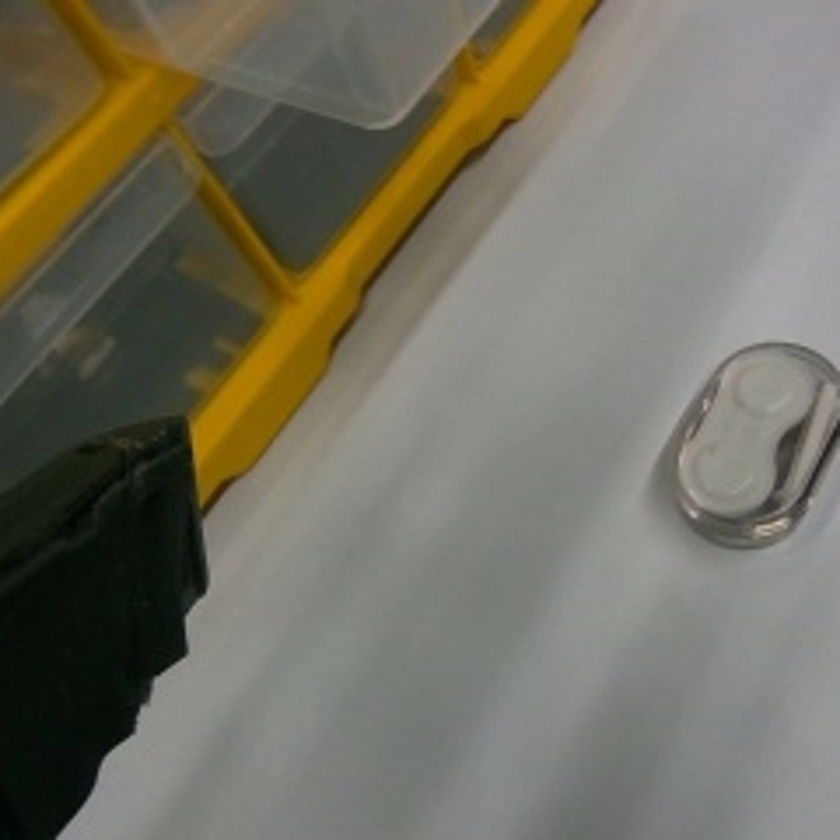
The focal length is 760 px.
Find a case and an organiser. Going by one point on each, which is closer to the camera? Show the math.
Case: pixel (764, 439), depth ≈ 22.2 cm
Organiser: pixel (288, 330), depth ≈ 27.0 cm
Compare the depths: 22.2 < 27.0
Answer: case
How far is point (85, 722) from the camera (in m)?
0.067
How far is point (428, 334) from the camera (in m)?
0.288
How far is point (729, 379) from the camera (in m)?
0.233
